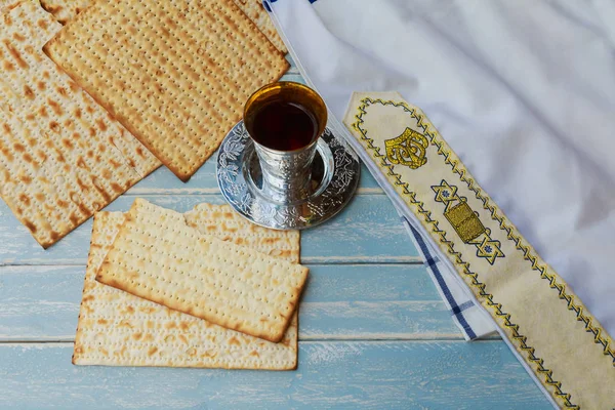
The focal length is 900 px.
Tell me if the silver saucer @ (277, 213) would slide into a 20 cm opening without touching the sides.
Yep.

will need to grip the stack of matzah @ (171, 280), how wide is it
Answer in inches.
6.5 in.

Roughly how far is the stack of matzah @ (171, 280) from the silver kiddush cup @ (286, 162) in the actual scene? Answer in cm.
12.7 cm.

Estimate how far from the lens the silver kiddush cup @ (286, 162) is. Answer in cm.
68.3 cm.

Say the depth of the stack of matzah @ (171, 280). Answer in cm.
69.6 cm.

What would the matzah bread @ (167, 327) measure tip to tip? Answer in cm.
16.4 cm.

